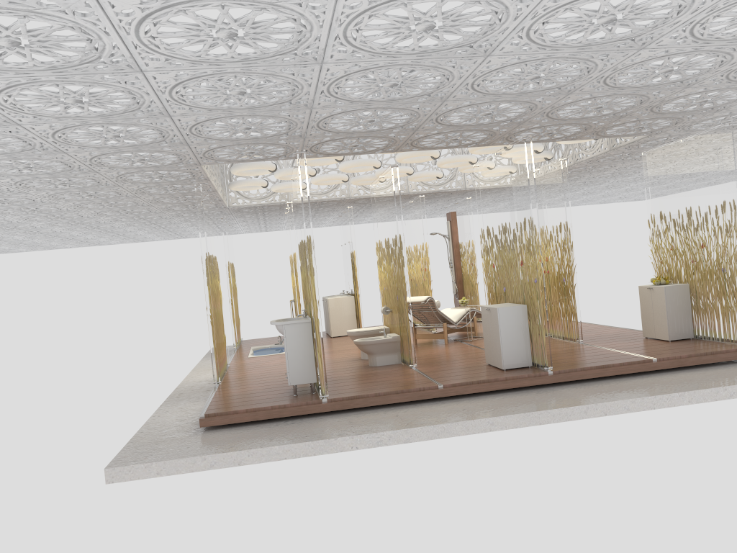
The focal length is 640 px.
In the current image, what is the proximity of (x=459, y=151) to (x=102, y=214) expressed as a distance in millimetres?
7221

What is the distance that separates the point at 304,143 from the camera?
7232 millimetres

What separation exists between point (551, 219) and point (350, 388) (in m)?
4.22

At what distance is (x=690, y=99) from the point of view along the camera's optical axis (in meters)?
6.81

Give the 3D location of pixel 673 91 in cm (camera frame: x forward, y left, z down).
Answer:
(637, -304, -185)

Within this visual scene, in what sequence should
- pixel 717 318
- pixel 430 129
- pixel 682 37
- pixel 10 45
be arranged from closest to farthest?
pixel 10 45 < pixel 682 37 < pixel 430 129 < pixel 717 318

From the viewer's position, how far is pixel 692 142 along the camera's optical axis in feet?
26.4

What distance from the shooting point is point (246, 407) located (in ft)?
21.8

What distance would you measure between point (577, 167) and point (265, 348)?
6.79 meters

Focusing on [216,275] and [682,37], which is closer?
[682,37]

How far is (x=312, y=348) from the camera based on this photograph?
699 centimetres

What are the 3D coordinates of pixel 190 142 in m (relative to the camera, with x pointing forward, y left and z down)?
(6.65, 1.86, -1.39)

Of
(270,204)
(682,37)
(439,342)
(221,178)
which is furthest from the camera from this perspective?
(270,204)

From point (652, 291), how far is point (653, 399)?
2.82 m

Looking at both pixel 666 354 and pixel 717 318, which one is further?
pixel 717 318

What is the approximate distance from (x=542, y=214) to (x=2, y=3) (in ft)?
25.9

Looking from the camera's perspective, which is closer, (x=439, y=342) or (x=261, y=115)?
(x=261, y=115)

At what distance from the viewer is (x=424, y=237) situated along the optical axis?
480 inches

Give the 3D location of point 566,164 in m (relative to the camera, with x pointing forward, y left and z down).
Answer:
(8.94, -2.77, -1.57)

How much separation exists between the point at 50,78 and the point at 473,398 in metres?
4.88

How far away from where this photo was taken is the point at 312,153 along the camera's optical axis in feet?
25.7

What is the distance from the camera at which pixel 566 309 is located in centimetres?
920

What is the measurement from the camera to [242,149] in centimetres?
725
